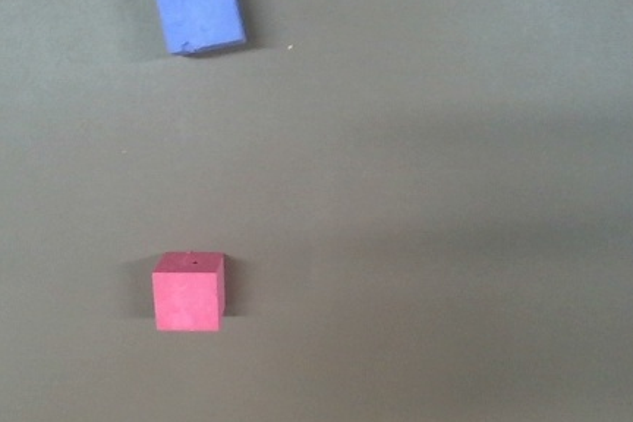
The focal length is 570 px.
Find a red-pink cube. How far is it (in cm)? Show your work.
Location: (186, 277)
Endpoints: (188, 252), (188, 330)
Size in pixels = 330 - 252 = 78 px
Real size ≈ 7.7 cm
Distance from the camera = focal length × real size / size in pixels = 570 × 7.7 / 78 = 56.3 cm
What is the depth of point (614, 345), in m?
0.61
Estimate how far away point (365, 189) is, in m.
0.56
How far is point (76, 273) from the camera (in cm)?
58.3
